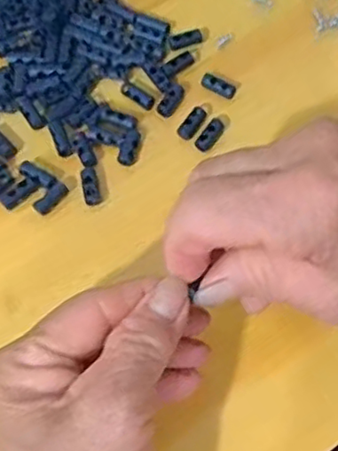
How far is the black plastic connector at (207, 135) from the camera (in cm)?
32.0
